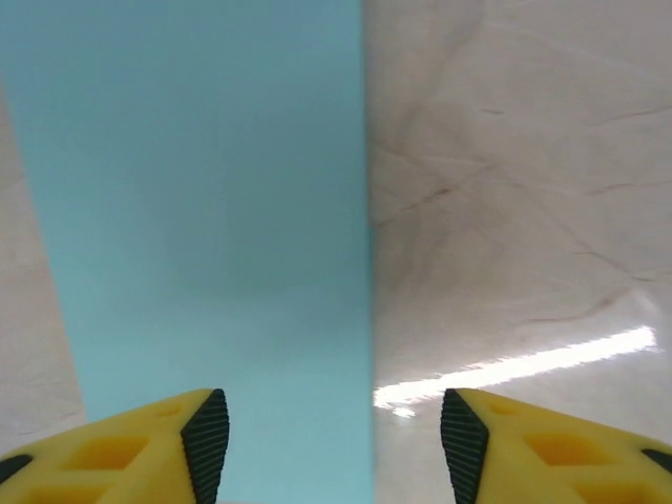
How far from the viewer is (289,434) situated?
0.470 ft

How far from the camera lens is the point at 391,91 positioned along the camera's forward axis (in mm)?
110

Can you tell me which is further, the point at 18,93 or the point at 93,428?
the point at 18,93

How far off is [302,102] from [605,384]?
118mm

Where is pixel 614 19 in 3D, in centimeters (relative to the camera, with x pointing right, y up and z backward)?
(6.7, 5.5, -9.7)

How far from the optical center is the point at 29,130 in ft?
0.44

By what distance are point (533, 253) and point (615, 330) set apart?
1.25 inches

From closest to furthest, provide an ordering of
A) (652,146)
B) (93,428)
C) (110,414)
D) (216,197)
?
(93,428)
(652,146)
(216,197)
(110,414)

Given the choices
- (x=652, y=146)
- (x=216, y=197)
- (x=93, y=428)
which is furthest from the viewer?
(x=216, y=197)

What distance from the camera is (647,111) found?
0.10 m

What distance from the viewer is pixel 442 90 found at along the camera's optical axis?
10.7 cm

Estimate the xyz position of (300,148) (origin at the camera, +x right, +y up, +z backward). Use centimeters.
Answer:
(-0.8, 3.0, -11.8)

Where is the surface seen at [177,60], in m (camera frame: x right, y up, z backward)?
(-0.044, 0.056, -0.119)

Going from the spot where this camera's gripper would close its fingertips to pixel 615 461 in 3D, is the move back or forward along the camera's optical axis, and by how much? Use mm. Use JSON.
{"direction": "back", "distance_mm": 34}

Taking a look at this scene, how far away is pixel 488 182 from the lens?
4.36 inches

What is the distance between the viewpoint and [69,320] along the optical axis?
0.15m

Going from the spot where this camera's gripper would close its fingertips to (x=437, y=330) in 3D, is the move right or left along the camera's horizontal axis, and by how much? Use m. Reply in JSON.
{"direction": "right", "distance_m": 0.031}

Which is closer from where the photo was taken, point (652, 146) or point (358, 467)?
point (652, 146)

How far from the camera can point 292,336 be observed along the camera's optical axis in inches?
5.26

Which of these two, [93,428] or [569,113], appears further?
[569,113]

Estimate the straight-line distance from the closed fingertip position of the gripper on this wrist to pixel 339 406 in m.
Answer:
0.05

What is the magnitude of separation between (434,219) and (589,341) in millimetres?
56

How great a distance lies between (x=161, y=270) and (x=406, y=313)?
8.1 cm

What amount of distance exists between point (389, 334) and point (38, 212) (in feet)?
0.41

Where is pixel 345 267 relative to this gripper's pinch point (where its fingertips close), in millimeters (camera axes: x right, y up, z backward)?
(4, 31, -32)

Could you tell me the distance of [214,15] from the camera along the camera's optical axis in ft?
0.37

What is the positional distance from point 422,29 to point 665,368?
11.3 cm
